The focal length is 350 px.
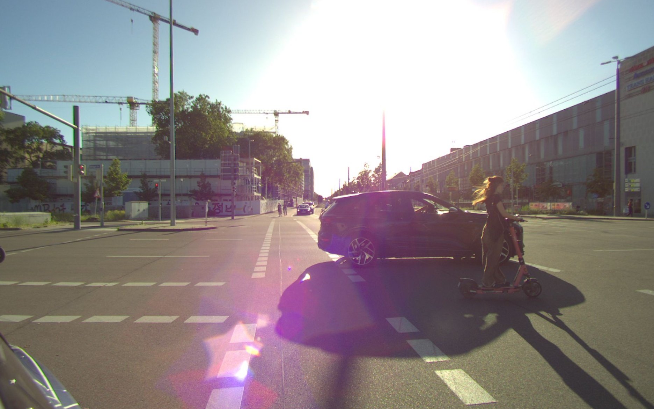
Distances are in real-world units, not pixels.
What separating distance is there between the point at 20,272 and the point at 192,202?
4808 centimetres

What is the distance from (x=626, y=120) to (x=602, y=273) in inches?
2257

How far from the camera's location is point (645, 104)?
46.2 metres

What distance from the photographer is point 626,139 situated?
161ft

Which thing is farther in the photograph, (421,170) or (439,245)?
(421,170)

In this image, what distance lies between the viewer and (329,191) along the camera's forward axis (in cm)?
784

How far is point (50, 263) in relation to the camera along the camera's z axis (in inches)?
330

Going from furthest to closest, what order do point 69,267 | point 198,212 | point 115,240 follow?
point 198,212 > point 115,240 > point 69,267

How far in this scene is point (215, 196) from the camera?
5495 cm

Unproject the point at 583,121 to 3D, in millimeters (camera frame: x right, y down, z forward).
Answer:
(41368, -12997, 56988)

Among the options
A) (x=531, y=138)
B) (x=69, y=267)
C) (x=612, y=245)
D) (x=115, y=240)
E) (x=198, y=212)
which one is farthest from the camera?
(x=531, y=138)

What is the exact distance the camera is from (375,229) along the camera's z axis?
7.53 metres

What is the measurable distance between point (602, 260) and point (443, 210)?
3.49 metres

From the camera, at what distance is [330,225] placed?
754cm

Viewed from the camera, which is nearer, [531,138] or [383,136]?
[383,136]

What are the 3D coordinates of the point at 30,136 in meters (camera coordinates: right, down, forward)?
(-66.08, -14.83, 76.07)

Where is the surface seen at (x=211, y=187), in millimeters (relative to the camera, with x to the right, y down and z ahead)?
(-18401, -2600, 54868)

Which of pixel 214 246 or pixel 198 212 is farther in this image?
pixel 198 212

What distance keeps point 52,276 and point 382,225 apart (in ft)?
22.6

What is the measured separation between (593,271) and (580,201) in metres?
63.0

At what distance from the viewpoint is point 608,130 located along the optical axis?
5216cm

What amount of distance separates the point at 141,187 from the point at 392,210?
2041 inches

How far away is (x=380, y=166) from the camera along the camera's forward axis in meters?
39.0
